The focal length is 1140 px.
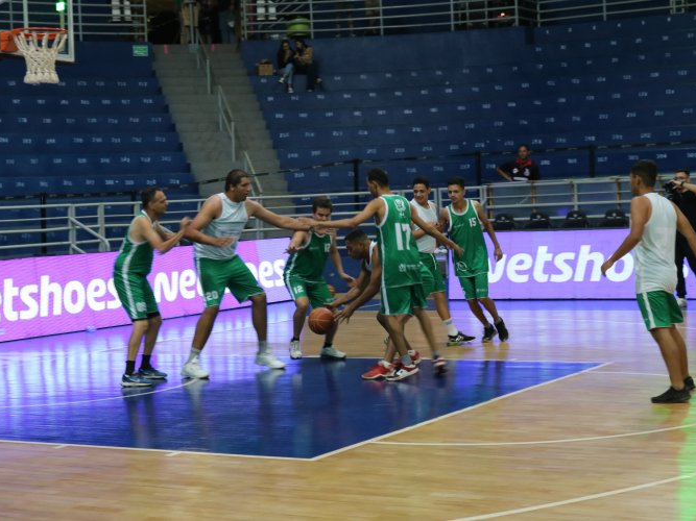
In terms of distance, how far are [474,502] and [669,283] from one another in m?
3.51

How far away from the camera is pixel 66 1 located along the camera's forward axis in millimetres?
16949

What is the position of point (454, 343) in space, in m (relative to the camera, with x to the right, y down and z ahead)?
(1.21, 0.94, 12.94)

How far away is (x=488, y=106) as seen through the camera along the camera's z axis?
2603cm

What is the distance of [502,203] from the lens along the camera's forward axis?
20.8 m

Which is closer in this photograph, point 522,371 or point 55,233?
point 522,371

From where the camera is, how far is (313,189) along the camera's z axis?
25.1 metres

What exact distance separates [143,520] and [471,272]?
25.8 feet

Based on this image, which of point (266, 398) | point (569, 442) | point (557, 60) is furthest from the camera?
point (557, 60)

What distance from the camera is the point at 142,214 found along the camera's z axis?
35.0 ft

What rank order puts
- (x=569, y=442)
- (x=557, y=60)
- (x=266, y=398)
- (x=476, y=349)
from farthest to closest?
(x=557, y=60) > (x=476, y=349) > (x=266, y=398) > (x=569, y=442)

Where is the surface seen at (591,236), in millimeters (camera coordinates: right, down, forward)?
(3892, -393, 18300)

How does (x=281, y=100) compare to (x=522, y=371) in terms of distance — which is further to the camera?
(x=281, y=100)

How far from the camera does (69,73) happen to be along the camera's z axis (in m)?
25.9

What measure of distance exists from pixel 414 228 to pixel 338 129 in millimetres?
13484

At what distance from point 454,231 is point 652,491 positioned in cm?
741

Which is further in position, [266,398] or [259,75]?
[259,75]

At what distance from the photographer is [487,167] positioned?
2459 centimetres

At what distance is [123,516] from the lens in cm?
586

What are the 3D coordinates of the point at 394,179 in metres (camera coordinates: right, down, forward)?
(1.02, -1.76, 24.81)

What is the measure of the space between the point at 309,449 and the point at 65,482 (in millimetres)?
1584

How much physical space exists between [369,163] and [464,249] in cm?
1192

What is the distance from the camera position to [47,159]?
22901 millimetres
